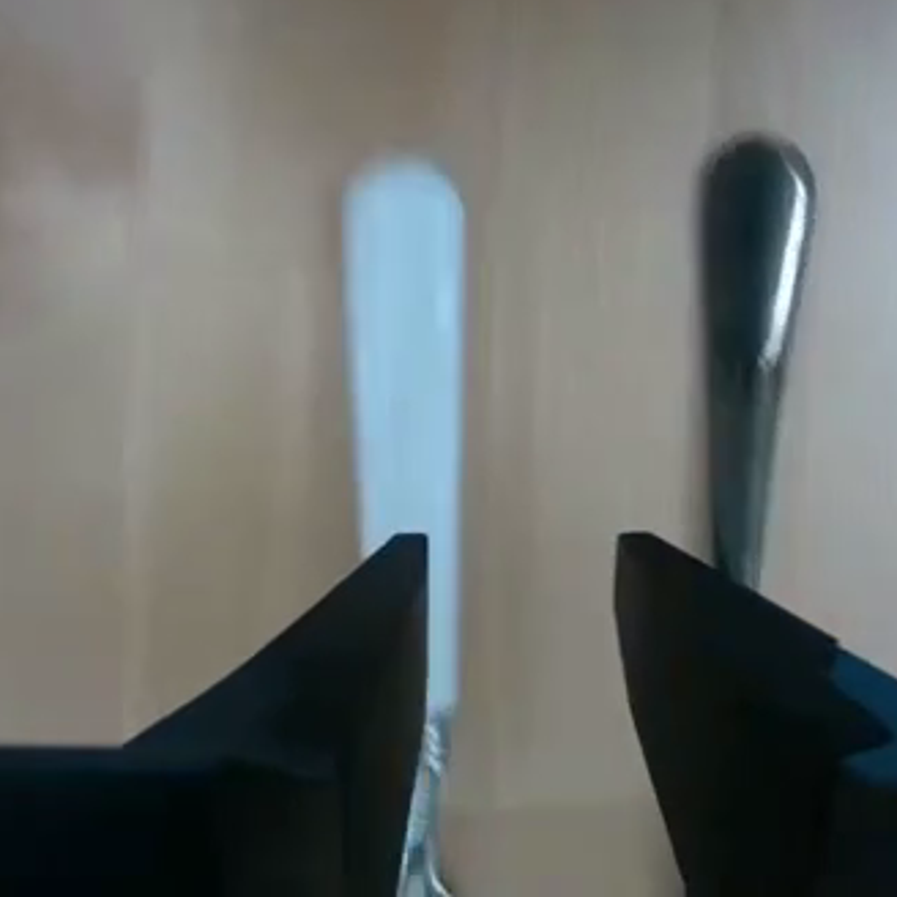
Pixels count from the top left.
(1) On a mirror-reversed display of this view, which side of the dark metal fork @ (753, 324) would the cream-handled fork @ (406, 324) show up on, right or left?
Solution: Right
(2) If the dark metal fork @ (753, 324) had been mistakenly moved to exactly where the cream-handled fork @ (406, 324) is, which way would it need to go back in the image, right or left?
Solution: Right
